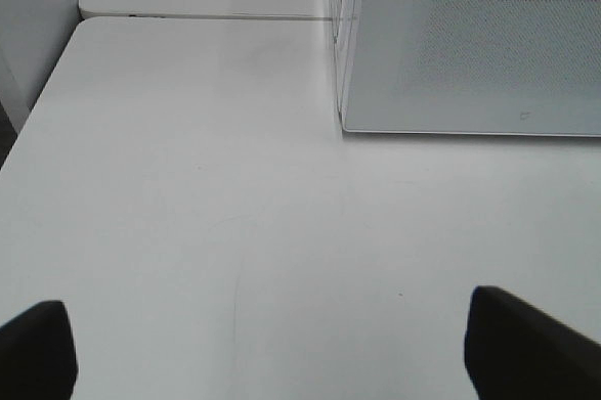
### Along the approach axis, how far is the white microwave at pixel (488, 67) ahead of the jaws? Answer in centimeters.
39.0 centimetres.

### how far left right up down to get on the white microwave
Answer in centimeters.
20.8 centimetres right and 4.0 centimetres up.

